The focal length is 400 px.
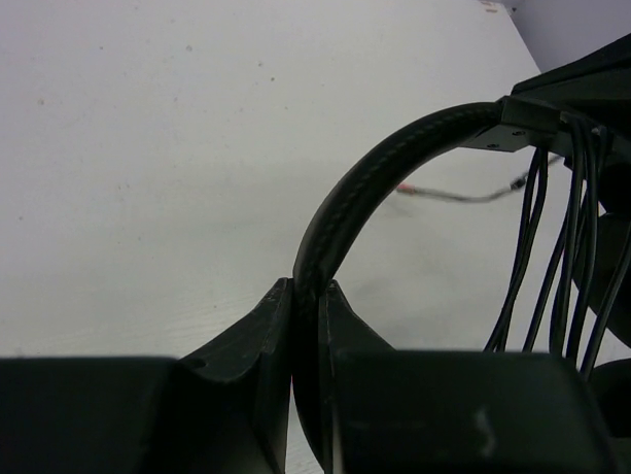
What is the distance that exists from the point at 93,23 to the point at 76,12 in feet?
0.071

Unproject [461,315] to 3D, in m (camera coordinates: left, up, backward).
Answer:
(-0.173, -0.093, -0.471)

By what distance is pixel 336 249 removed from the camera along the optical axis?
122 millimetres

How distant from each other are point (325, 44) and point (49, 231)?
432mm

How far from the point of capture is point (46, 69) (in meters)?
0.431

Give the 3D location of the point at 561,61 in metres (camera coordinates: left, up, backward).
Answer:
(-0.459, 0.328, -0.739)

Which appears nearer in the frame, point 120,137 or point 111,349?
point 111,349

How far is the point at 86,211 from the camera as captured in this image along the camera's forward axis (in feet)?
1.266

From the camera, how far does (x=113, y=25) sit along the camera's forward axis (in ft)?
1.579

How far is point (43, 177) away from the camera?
38.6 centimetres

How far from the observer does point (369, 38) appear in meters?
0.619

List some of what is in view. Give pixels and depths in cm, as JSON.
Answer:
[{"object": "table", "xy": [145, 145], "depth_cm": 43.2}, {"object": "thin red-tipped lead", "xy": [454, 195], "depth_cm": 54.5}]

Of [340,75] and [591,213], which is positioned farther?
[340,75]

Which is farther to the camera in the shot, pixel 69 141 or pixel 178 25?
pixel 178 25

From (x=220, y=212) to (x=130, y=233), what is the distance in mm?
90

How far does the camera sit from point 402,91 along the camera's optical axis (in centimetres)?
59.6

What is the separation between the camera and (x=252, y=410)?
6.1 cm

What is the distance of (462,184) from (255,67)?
32.0 centimetres
